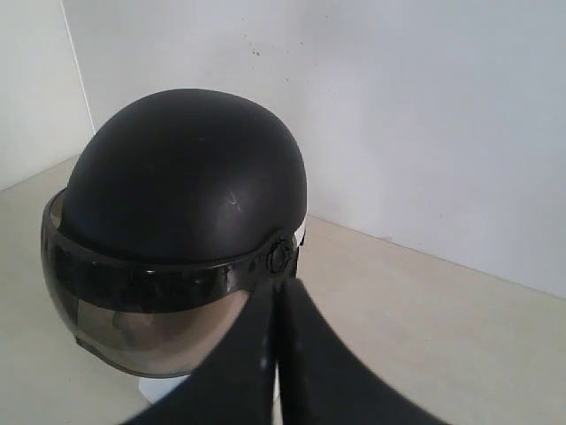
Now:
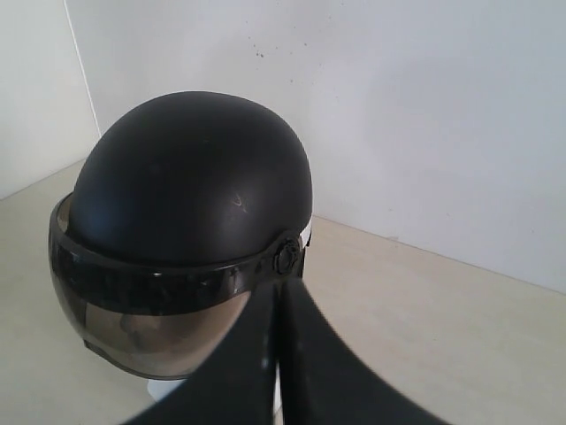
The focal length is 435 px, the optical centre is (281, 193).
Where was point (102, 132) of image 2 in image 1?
[96, 128]
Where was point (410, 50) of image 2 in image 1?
[406, 50]
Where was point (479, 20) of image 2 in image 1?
[475, 22]
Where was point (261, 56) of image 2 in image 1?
[257, 54]
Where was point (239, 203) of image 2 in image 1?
[233, 201]
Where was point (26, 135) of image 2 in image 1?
[19, 130]
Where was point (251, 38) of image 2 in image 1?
[247, 36]
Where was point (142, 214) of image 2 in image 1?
[134, 215]
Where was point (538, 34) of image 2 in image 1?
[533, 37]
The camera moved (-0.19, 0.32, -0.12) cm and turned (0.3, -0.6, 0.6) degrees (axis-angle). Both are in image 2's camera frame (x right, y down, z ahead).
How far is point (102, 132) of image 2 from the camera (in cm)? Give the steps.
Match in image 1: (96, 128)
Lens distortion: small
Corrected for the turn = (96, 128) rotated by (-0.3, 0.6, -0.6) degrees = (101, 133)
Shift in x = 101 - 102 = -1 px, too small to triangulate
Estimated depth ≈ 118.5 cm
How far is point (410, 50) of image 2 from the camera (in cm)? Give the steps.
Match in image 1: (406, 50)
Lens distortion: small
Corrected for the turn = (406, 50) rotated by (-0.3, 0.6, -0.6) degrees = (409, 51)
Shift in x = 409 - 410 = -1 px, too small to triangulate
Estimated depth ≈ 65.7 cm
